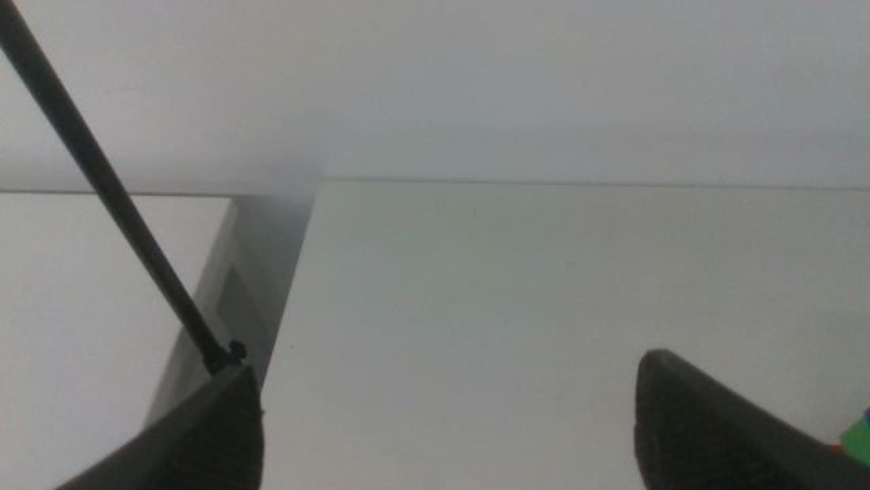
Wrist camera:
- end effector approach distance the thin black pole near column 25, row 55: 235 mm
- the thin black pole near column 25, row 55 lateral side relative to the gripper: left
